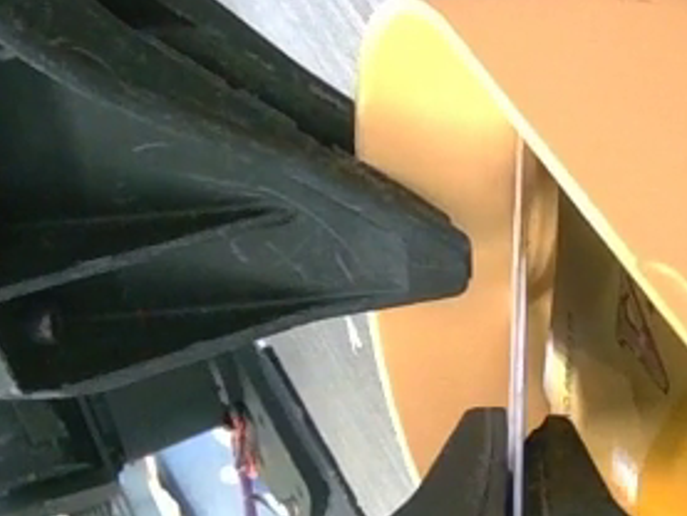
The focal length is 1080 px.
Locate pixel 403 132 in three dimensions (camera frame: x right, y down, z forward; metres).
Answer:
(0.010, -0.020, 0.177)

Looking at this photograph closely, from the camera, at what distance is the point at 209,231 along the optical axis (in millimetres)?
176

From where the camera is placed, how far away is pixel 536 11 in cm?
13.5

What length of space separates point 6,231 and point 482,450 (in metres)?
0.090

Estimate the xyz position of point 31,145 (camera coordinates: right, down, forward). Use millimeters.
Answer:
(-45, -16, 169)

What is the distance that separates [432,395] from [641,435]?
44 millimetres

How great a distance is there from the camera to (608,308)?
0.171m

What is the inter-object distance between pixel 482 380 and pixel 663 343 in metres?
0.048

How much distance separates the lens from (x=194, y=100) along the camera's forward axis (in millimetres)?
165

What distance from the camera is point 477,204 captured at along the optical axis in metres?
0.185

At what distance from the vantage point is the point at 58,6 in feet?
0.504

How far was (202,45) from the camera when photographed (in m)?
0.176

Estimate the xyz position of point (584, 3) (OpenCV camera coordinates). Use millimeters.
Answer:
(31, -33, 137)

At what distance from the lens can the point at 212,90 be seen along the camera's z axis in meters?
0.168

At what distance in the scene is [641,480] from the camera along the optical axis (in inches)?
6.93

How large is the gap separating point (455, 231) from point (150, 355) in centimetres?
5.5

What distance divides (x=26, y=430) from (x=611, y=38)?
15.16 inches
